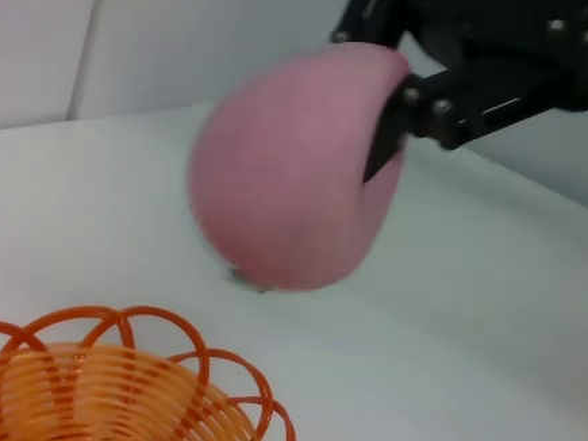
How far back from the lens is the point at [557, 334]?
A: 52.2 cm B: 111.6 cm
A
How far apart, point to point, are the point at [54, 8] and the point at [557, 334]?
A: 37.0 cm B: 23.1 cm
A
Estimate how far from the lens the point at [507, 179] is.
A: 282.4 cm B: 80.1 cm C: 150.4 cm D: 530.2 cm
B
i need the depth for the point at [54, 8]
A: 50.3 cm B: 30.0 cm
A
